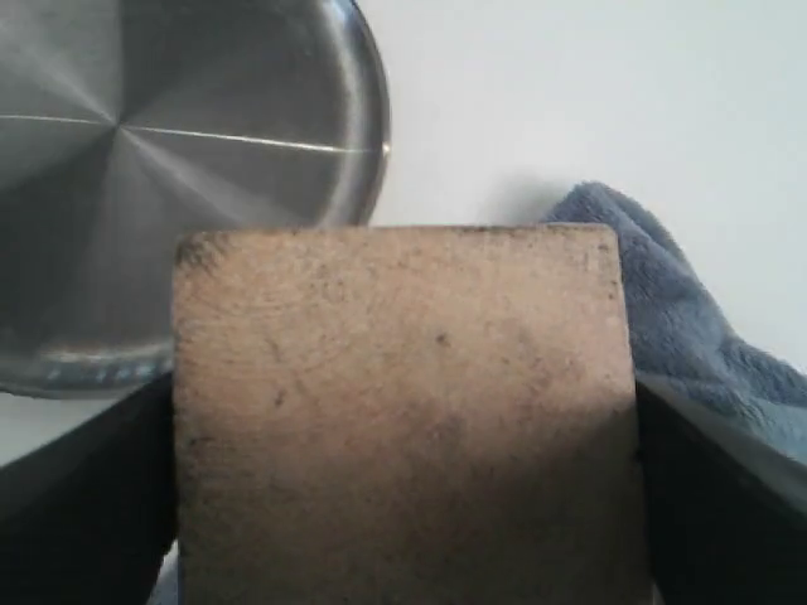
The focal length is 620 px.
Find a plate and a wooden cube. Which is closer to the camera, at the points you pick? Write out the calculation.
Plate: at (164, 189), depth ≈ 29.0 cm
Wooden cube: at (404, 416), depth ≈ 10.5 cm
Comparison: 10.5 < 29.0
Closer to the camera: wooden cube
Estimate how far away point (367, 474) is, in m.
0.104
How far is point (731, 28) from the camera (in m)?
0.342
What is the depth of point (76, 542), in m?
0.076
